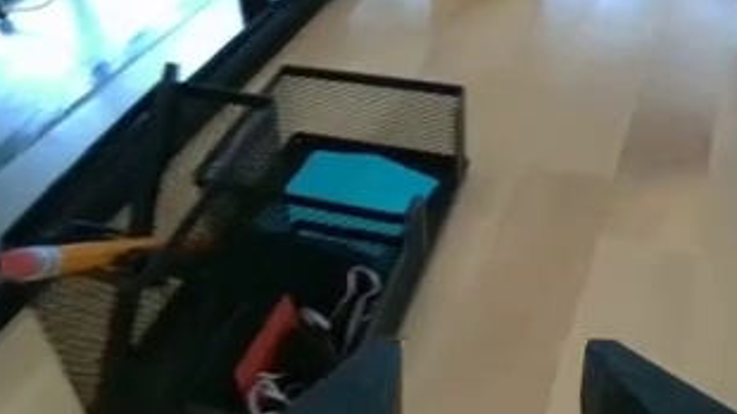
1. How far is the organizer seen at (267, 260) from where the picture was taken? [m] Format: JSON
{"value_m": 0.338}
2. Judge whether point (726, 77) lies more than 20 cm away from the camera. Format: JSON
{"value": true}
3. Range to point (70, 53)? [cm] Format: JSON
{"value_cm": 233.2}
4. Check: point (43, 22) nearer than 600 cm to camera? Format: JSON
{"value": true}
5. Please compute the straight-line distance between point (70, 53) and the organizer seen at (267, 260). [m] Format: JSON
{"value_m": 2.210}
